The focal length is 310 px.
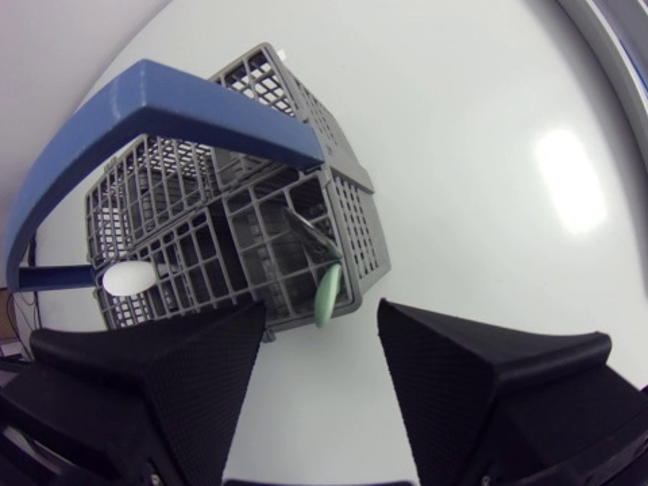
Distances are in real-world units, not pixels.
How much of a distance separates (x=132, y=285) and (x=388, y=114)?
229 mm

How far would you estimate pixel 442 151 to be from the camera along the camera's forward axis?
0.22m

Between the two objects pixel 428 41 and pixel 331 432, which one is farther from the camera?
pixel 331 432

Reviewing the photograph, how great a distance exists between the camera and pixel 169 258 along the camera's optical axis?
6.75 inches

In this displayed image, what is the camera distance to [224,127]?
0.08 metres

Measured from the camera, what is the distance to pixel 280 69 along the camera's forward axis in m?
0.14

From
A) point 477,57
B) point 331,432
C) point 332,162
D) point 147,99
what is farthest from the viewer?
point 331,432

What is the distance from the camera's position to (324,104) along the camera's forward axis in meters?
0.26

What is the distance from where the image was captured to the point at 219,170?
15.1cm

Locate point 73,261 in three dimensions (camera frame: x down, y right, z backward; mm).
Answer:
(43, -489, -452)

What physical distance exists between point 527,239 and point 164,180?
261 millimetres

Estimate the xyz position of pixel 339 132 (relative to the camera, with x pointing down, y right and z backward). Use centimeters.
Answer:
(-8.7, 1.2, -23.2)

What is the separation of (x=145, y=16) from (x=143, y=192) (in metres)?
0.43

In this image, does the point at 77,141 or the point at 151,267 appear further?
the point at 151,267

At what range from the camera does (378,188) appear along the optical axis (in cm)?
24.3

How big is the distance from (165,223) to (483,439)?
18.4 cm

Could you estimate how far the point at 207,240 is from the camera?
159 millimetres

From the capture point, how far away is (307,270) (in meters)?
0.14

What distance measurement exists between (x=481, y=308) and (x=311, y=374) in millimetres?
163

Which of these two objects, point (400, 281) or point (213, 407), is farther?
point (400, 281)

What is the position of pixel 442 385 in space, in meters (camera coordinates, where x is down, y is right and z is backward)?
(0.038, 0.031, -0.072)

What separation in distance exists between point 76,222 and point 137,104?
574mm

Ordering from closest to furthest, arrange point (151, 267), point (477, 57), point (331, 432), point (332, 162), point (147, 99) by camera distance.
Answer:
point (147, 99)
point (332, 162)
point (151, 267)
point (477, 57)
point (331, 432)
